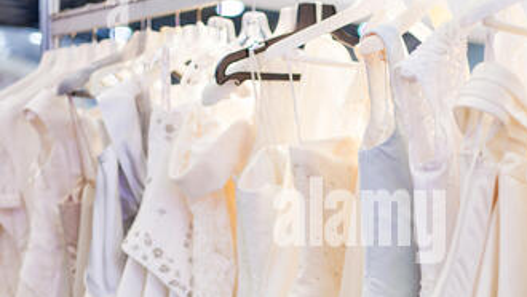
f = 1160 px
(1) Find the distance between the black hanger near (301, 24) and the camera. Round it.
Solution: 2.8 m
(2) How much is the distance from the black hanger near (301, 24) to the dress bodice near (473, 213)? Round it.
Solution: 0.8 m
